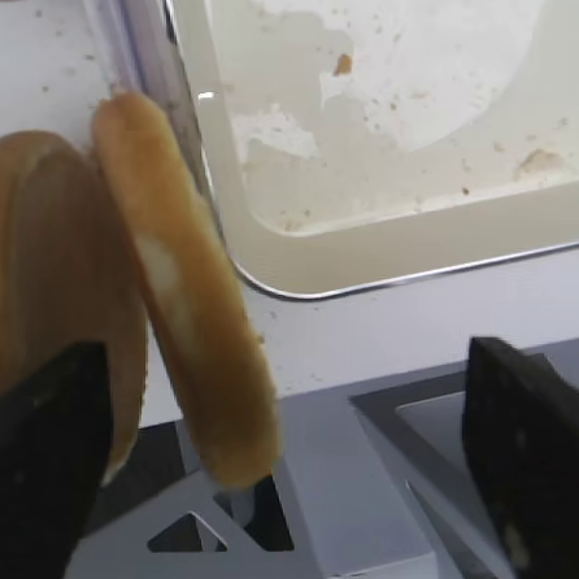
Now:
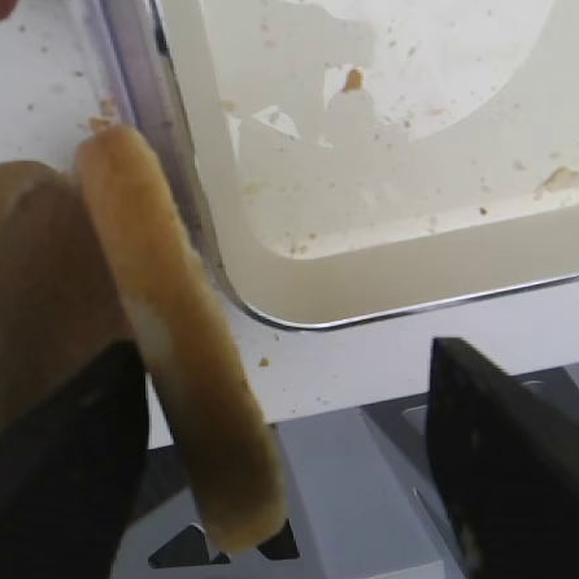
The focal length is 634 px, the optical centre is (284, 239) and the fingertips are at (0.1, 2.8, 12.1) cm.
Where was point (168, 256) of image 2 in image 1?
[176, 198]
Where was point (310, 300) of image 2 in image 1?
[305, 274]
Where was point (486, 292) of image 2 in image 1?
[465, 265]
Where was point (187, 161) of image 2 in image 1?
[191, 136]
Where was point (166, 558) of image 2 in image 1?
[164, 545]
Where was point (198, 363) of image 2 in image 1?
[202, 292]
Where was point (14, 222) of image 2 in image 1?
[35, 182]
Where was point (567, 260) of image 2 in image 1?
[545, 235]
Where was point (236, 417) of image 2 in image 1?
[237, 341]
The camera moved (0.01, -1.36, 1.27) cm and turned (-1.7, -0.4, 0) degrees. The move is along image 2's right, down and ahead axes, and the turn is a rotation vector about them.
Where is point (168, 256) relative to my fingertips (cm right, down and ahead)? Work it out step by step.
In image 1: (176, 198)
Lens distortion: small
Without the rotation = (176, 198) rotated by (1.7, 0.4, 0) degrees = (180, 179)
Disparity in y = 179 - 256 = -77 px
Pixels from centre = 179 - 239 = -60 px
Depth = (focal length × move down - pixels from centre × move ahead) / disparity = (634 × (-1.36) - (-60) × 1.27) / (-77) = (-862.24 - (-76.2)) / (-77) = -786.04 / (-77) = 10.2 cm
Right of the camera = (x - centre x) × depth / focal length = (168 - 284) × 10.2 / 634 = -1.9 cm
Down from the camera = (y - centre y) × depth / focal length = (256 - 239) × 10.2 / 634 = 0.3 cm
Offset = (right, down, depth) - fingertips = (-1.9, 0.3, 10.2) - (0.1, 2.8, 12.1) = (-2.0, -2.5, -1.9) cm
Is that point where the fingertips would close? no
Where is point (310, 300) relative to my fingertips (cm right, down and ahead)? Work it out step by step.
In image 1: (305, 274)
Lens distortion: small
Without the rotation = (305, 274) rotated by (1.7, 0.4, 0) degrees = (309, 255)
Disparity in y = 255 - 300 = -45 px
Pixels from centre = 255 - 239 = 16 px
Depth = (focal length × move down - pixels from centre × move ahead) / disparity = (634 × (-1.36) - 16 × 1.27) / (-45) = (-862.24 - 20.32) / (-45) = -882.56 / (-45) = 19.6 cm
Right of the camera = (x - centre x) × depth / focal length = (310 - 284) × 19.6 / 634 = 0.8 cm
Down from the camera = (y - centre y) × depth / focal length = (300 - 239) × 19.6 / 634 = 1.9 cm
Offset = (right, down, depth) - fingertips = (0.8, 1.9, 19.6) - (0.1, 2.8, 12.1) = (0.7, -0.9, 7.5) cm
Is that point where the fingertips would close? no
